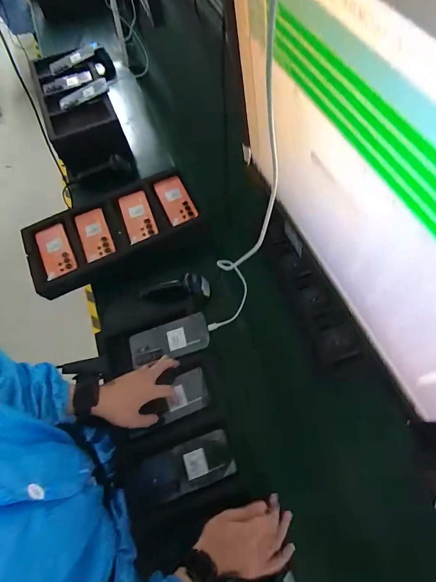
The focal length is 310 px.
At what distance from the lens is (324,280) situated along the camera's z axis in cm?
81.0

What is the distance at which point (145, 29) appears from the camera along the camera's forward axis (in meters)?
1.129

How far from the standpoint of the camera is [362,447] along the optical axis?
56.6cm

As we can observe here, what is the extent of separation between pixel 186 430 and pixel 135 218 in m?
0.573

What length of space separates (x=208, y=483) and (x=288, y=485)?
0.149 meters

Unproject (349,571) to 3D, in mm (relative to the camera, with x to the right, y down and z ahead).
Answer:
(263, 562, 621)

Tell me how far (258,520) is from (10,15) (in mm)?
2892

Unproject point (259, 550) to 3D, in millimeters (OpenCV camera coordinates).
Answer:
(61, 380, 454)

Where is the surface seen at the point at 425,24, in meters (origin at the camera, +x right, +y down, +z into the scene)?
(0.075, -0.097, 0.113)

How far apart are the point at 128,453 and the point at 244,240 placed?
1.877ft

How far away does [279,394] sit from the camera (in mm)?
634

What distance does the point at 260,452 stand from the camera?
0.573m

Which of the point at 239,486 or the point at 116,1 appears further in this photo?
the point at 116,1

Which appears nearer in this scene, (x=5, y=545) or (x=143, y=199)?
(x=5, y=545)

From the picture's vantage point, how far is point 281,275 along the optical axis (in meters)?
0.832

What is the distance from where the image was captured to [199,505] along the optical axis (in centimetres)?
54.2

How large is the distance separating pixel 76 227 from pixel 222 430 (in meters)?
0.656

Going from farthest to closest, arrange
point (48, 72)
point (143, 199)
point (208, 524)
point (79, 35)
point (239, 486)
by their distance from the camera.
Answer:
point (79, 35)
point (48, 72)
point (143, 199)
point (239, 486)
point (208, 524)

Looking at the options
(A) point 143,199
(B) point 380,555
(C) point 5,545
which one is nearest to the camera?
(C) point 5,545

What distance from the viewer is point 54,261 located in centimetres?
80.3

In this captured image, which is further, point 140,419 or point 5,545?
point 140,419

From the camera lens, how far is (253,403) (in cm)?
62.1

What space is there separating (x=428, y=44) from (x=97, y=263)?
783mm
